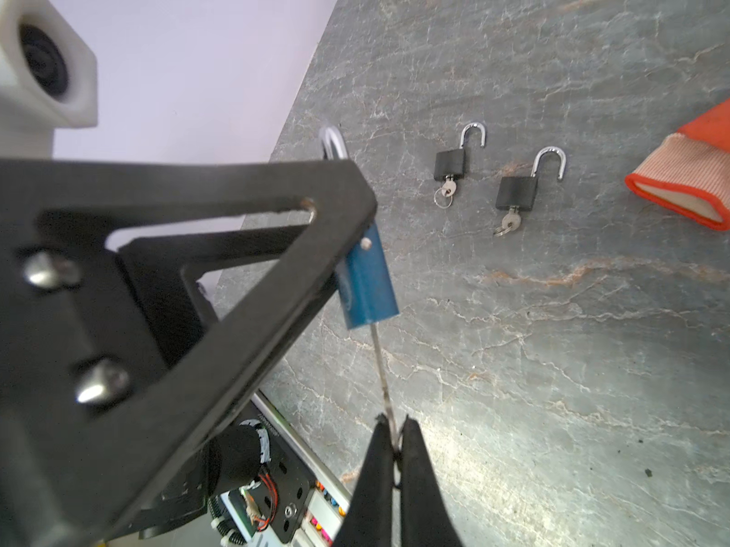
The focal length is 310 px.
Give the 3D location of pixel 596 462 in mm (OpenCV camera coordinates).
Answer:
(163, 125, 205)

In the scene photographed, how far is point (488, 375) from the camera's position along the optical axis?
260 mm

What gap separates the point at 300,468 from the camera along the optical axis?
354 mm

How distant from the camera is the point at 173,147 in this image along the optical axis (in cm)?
49.1

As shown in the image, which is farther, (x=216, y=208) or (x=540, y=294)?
(x=540, y=294)

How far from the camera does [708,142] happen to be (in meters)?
0.182

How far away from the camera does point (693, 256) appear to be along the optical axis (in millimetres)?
193

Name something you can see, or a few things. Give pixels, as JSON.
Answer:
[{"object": "key", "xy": [381, 369]}]

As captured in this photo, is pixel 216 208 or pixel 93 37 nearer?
pixel 216 208

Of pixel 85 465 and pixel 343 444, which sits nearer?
pixel 85 465

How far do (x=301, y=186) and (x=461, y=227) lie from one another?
25.7cm

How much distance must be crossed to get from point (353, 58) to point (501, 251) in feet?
1.271

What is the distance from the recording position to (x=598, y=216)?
9.14 inches

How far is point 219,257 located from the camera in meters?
0.115

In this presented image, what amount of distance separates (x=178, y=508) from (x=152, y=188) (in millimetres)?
317

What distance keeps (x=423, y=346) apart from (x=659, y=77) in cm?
29.5

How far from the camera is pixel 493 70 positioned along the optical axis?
0.319 metres

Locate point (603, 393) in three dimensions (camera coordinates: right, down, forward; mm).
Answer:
(174, 82, 210)
